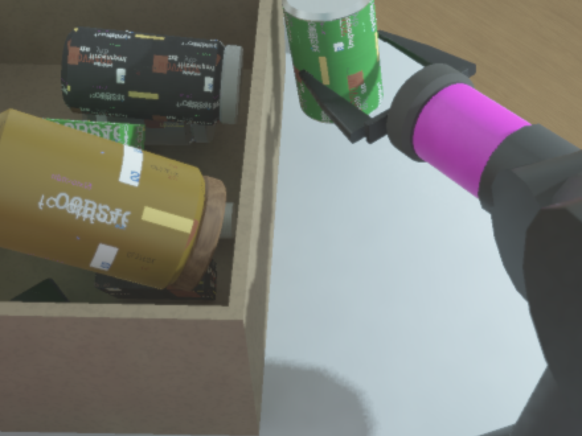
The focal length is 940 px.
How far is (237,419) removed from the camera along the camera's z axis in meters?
0.69

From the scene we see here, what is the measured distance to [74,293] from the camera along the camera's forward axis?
0.80 metres

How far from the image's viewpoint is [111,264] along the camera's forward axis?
613mm

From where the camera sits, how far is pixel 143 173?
0.61 metres

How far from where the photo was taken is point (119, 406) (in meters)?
0.68

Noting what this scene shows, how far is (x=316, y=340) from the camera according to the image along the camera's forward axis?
764 millimetres

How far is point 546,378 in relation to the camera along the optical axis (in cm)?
44.6

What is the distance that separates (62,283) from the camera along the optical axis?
0.80 metres

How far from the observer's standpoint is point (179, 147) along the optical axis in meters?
0.89
